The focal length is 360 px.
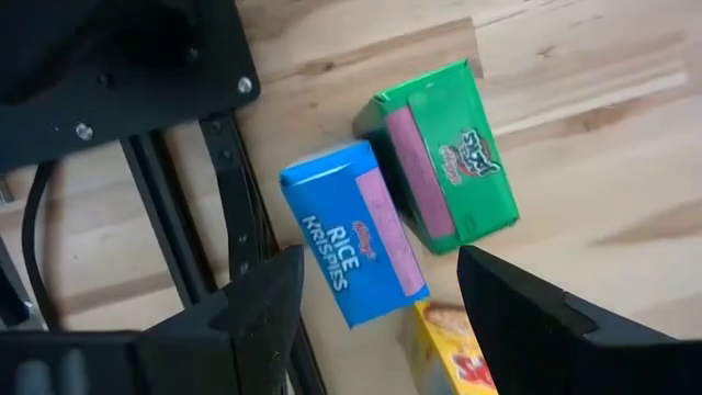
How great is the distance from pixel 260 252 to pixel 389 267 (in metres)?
0.115

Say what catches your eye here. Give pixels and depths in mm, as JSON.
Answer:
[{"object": "blue cereal box", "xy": [351, 230], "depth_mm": 133}]

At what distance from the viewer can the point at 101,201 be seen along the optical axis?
241 millimetres

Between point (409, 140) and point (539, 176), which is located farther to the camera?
point (539, 176)

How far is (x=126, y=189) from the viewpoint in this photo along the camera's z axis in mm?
242

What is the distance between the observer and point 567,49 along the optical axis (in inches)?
10.19

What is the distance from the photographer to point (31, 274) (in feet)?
0.799

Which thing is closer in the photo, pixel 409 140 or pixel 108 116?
pixel 409 140

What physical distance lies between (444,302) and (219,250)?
0.579ft

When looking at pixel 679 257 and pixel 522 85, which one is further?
pixel 679 257

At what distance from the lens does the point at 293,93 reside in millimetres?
249

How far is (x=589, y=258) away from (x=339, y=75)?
0.245 meters

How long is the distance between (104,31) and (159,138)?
12.5cm

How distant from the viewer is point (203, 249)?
254 millimetres

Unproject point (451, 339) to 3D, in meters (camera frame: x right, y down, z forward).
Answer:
(0.065, 0.092, 0.234)

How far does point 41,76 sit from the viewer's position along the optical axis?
11.1 centimetres

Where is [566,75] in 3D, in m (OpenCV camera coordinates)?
(0.158, -0.093, 0.262)

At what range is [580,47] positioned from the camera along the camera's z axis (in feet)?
0.851
